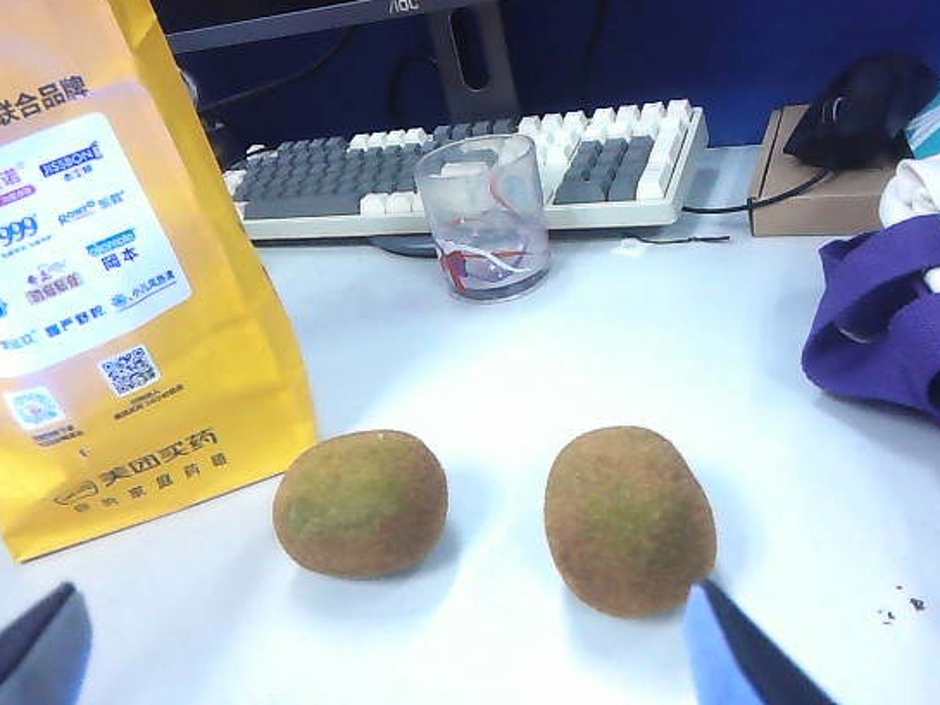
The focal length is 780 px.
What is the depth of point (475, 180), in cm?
47.7
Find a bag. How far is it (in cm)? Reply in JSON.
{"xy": [100, 342], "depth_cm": 32.7}
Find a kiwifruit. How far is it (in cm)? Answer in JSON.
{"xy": [630, 528], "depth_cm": 26.0}
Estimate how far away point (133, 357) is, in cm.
33.8
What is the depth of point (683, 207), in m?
0.55
